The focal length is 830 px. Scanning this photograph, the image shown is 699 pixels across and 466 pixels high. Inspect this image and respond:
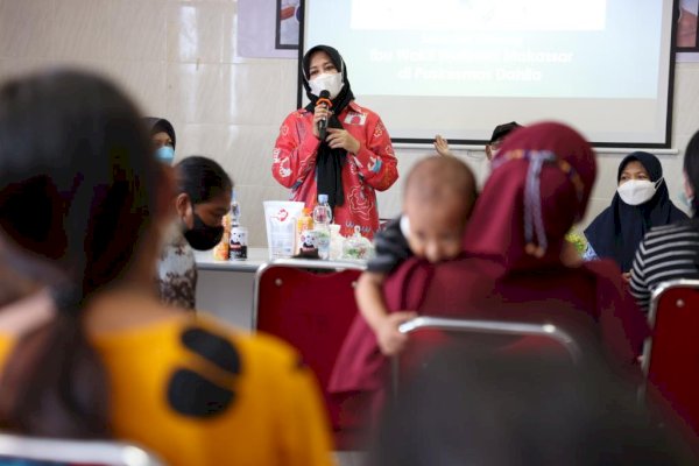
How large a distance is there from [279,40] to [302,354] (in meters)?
3.32

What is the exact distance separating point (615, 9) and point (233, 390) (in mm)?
4298

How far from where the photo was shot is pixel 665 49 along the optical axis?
4453 millimetres

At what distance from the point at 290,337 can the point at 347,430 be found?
0.24 meters

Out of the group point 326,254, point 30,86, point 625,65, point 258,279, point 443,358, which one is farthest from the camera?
point 625,65

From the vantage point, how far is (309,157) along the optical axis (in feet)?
11.3

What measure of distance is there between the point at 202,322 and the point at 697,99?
14.4 ft

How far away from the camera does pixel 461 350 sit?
3.41ft

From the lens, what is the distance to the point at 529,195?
1.35 m

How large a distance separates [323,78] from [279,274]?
1841 millimetres

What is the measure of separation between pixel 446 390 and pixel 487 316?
14.0 inches

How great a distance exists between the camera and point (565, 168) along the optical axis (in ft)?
4.53

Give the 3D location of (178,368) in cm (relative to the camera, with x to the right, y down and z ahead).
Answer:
(-14, 11, 66)

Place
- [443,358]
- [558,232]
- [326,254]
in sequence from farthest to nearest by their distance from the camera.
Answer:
[326,254] > [558,232] > [443,358]

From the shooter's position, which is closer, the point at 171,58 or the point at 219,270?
the point at 219,270

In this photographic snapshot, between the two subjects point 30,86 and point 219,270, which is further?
point 219,270

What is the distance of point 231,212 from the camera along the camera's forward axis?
2.98m

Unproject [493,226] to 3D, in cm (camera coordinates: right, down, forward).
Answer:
(24, -1, 136)

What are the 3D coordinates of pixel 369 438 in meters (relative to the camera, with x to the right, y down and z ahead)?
(0.03, 0.29, 1.18)

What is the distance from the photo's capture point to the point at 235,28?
16.1 feet

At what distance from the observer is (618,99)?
452 centimetres

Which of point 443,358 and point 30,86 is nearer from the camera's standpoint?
point 30,86

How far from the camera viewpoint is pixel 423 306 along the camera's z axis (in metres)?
1.37
